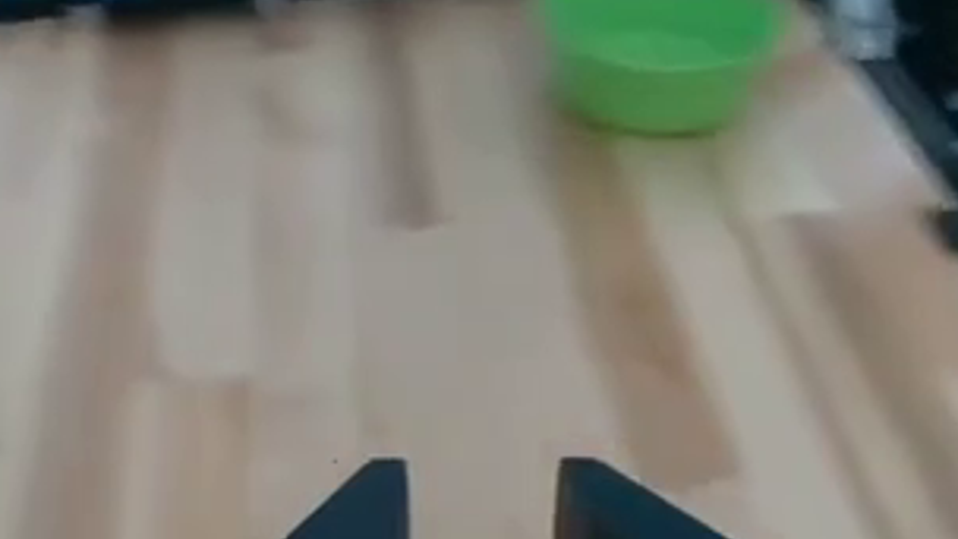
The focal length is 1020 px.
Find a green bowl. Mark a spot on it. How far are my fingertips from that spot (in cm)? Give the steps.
Where the fingertips would meet: pixel (489, 513), depth: about 11.0 cm
Green bowl: pixel (663, 20), depth: about 54.6 cm
Forward = object depth - fingertip depth = 54.6 - 11.0 = 43.6 cm
Right of the fingertips: about 13.4 cm
Down from the fingertips: about -18.8 cm
Distance = sqrt(forward^2 + right^2 + down^2) = sqrt(43.6^2 + 13.4^2 + (-18.8)^2) = 49.3 cm
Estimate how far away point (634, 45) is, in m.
0.550
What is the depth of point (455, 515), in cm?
35.6
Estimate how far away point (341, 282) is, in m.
0.440
